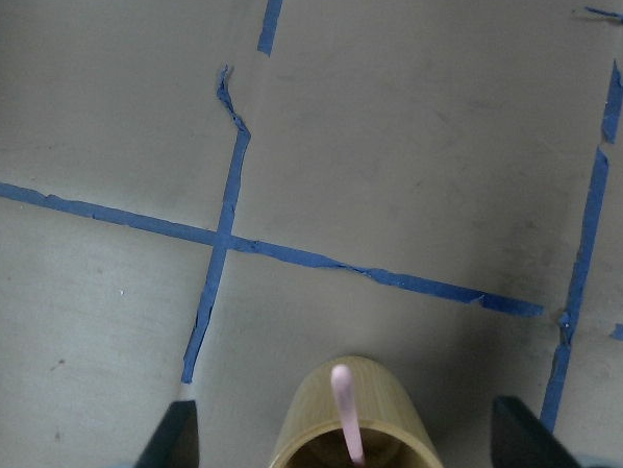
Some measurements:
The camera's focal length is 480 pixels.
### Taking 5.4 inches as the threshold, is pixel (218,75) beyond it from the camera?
yep

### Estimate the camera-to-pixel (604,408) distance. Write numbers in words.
twelve inches

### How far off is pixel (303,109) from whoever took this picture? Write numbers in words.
thirteen inches

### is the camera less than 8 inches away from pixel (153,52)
nope

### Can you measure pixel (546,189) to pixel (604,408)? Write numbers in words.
six inches

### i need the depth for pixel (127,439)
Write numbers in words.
thirteen inches

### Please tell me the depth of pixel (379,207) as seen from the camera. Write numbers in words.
thirteen inches

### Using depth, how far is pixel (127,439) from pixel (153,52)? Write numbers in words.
eleven inches

